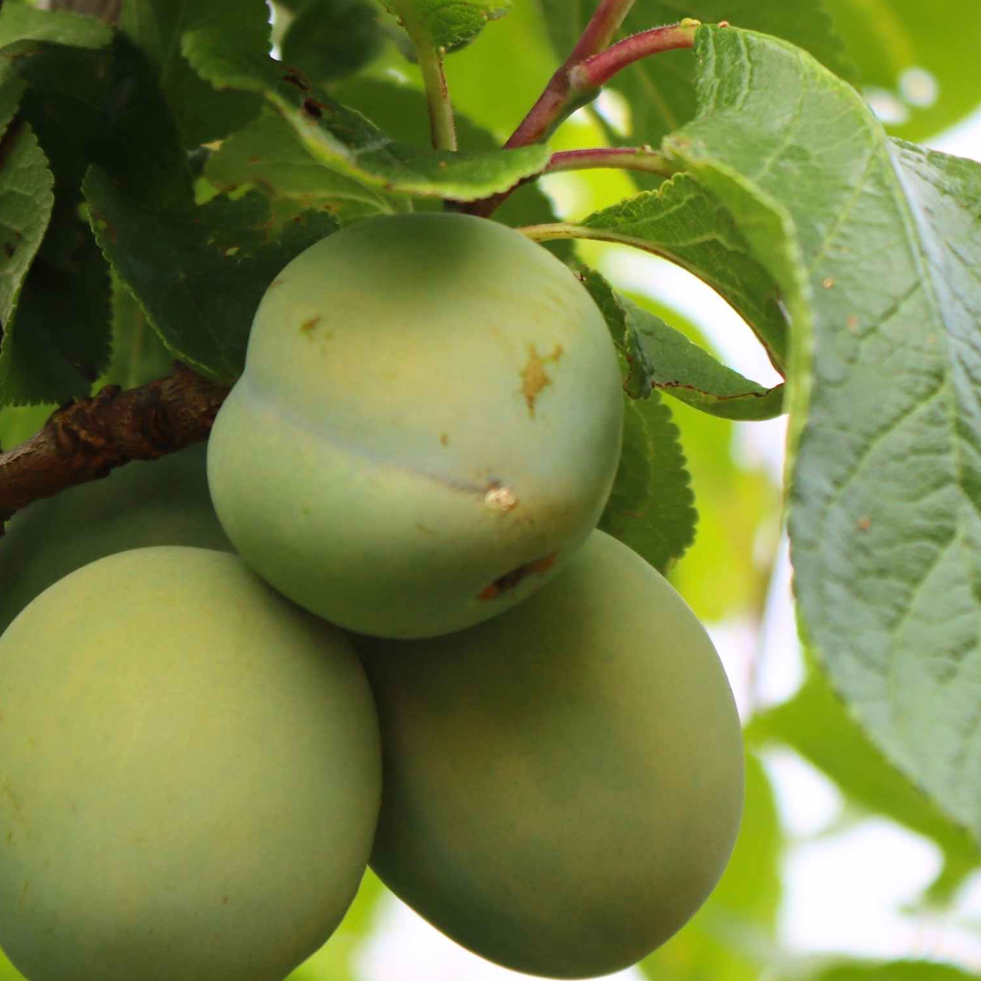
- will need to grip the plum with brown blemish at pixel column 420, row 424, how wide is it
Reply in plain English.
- The true width of the plum with brown blemish at pixel column 420, row 424 is 1.6 in.
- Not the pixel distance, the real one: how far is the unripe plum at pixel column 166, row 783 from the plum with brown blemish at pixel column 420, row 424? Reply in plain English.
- The real-world distance between the unripe plum at pixel column 166, row 783 and the plum with brown blemish at pixel column 420, row 424 is approximately 1.6 in.
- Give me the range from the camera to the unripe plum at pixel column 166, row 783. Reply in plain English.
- The camera sees the unripe plum at pixel column 166, row 783 at a depth of 8.5 in.
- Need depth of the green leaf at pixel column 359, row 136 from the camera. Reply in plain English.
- The z-distance from the camera to the green leaf at pixel column 359, row 136 is 9.0 in.
